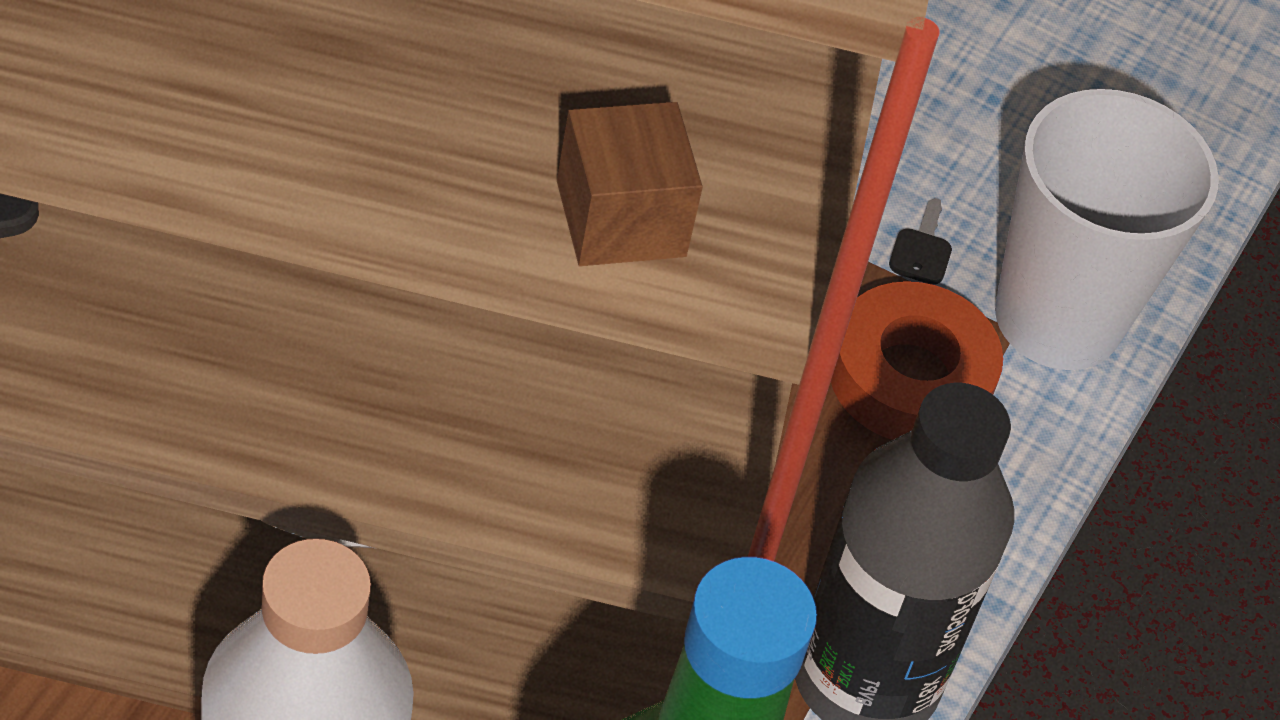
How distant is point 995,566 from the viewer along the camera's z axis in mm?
953

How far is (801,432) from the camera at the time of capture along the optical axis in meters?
0.793

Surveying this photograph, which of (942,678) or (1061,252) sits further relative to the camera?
(1061,252)

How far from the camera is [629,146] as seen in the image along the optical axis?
0.769 metres

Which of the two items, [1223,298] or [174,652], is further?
[1223,298]

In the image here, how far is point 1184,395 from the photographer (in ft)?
7.364

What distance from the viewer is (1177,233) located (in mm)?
1059

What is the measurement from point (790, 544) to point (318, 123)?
335mm

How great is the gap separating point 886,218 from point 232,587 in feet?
1.072

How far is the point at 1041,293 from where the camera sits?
1.102 meters

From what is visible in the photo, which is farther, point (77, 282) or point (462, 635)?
point (462, 635)

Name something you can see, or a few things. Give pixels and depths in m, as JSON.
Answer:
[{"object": "bottle", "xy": [911, 562], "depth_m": 0.934}]

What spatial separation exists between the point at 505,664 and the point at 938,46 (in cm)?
38.0

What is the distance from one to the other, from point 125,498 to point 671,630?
203mm

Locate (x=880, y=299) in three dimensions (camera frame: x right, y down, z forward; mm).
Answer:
(95, -24, 1122)

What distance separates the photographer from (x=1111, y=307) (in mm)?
1097

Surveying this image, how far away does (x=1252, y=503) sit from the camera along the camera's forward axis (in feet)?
7.183

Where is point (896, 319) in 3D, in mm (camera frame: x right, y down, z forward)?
(101, -16, 1117)
